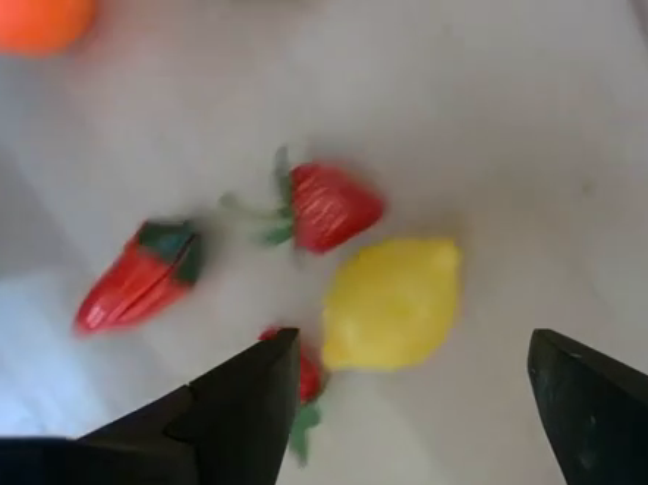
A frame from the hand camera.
> Horizontally in the photo, is the path from the orange at [8, 27] to the yellow pear-shaped toy to the right or to the left?
right
> Direction in the image for moving the red pepper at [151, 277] to the orange at [8, 27]? Answer up or down.
up
> If the gripper were moved 4cm forward, would its fingertips pass beyond the orange at [8, 27]?
nope
> What displacement of the yellow pear-shaped toy at [392, 298], in camera-frame left/right, up/down and forward/back, would make it coincide with the red pepper at [151, 277]? Use cm.
8.9 to the left, 0.6 up and 2.8 forward
